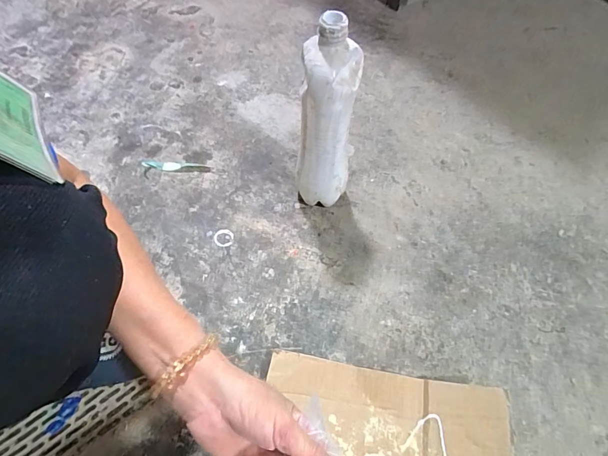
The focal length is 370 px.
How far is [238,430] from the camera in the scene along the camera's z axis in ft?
0.904

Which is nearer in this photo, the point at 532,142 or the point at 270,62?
the point at 532,142

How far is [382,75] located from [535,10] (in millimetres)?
502

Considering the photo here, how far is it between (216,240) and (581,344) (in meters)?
0.530

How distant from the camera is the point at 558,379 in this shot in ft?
1.577

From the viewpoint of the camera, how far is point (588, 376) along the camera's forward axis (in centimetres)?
48.3

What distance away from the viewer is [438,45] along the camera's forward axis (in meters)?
0.859

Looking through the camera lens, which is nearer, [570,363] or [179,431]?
[179,431]

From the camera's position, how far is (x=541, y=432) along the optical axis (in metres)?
0.448

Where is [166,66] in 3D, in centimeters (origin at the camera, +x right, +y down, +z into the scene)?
(-28.0, -32.9, 76.4)

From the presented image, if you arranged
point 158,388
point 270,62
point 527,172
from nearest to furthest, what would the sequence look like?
point 158,388
point 527,172
point 270,62

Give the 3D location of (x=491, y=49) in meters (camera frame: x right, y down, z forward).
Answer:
(0.430, -0.408, 0.856)

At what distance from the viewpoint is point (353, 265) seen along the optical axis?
0.557 m

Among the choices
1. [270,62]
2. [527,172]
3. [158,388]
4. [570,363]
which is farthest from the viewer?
[270,62]

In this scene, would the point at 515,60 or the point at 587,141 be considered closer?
the point at 587,141

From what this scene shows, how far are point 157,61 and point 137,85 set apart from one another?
0.079m

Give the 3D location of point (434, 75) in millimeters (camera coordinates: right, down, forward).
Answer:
(277, -323, 794)

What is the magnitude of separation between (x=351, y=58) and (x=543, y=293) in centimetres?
42.9

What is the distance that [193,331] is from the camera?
293 millimetres

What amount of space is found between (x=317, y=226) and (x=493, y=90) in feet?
1.690

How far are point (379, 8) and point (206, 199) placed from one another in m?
0.684

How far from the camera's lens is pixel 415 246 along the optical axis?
57.6 cm

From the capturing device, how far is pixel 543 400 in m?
0.467
